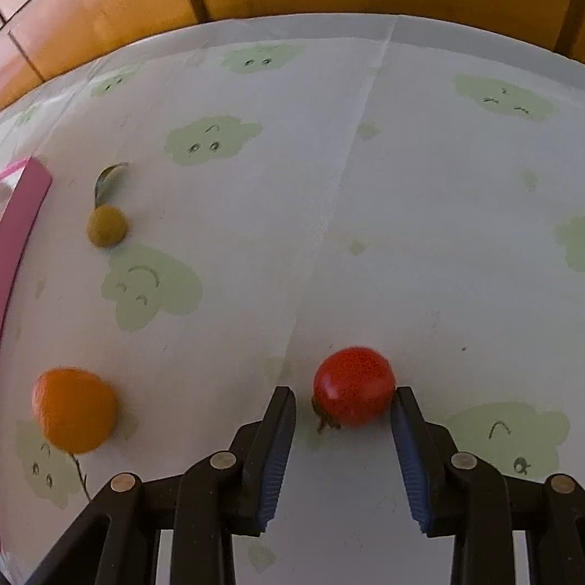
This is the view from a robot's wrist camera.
Would pushing the red tomato at (354, 385) away from the small yellowish fruit at (107, 225) send it rightward in this image?
Yes.
Viewing this photo upside down, on which side of the small yellowish fruit at (107, 225) does the red tomato at (354, 385) appear: left or right?
Left.
